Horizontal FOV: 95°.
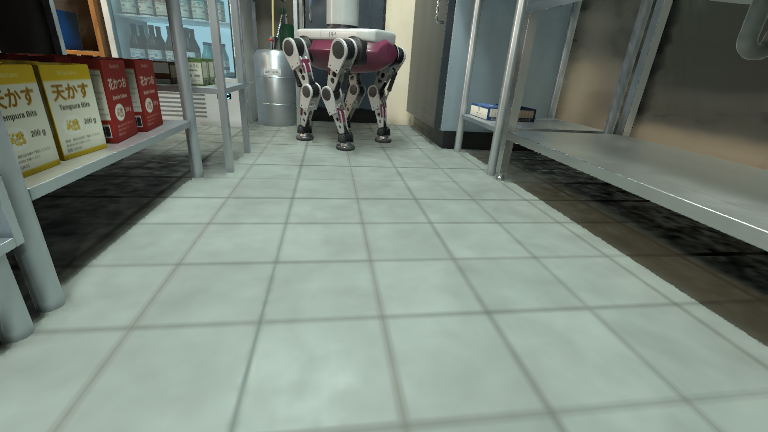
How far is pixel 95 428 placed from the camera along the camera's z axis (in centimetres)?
40.9

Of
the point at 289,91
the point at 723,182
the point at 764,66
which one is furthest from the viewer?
the point at 289,91

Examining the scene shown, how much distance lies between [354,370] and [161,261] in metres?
0.50

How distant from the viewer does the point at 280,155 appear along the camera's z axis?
1.62 m

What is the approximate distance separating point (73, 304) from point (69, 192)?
0.65m

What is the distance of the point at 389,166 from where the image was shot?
156.1 cm

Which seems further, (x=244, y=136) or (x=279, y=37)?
(x=279, y=37)

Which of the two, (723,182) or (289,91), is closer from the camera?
(723,182)

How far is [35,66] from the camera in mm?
614

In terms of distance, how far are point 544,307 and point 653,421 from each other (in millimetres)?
238

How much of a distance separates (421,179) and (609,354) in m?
0.94

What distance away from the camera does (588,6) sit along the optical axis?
172.3 centimetres

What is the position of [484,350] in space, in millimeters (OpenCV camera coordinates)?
(158, 212, 562)

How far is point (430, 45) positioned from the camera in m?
1.99

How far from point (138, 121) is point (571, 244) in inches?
47.03

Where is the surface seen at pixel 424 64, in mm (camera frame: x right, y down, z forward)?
(240, -897, 2110)

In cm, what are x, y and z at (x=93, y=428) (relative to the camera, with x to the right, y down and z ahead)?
(-33.3, 24.4, 40.9)

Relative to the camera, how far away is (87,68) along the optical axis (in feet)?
2.37

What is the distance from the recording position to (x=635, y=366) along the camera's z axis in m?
0.55

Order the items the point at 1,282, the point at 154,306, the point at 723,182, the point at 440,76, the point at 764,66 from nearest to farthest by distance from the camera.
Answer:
the point at 1,282 → the point at 154,306 → the point at 723,182 → the point at 764,66 → the point at 440,76

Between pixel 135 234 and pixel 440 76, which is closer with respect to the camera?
pixel 135 234

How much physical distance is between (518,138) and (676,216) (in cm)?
57.4

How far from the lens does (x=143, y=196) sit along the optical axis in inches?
42.03
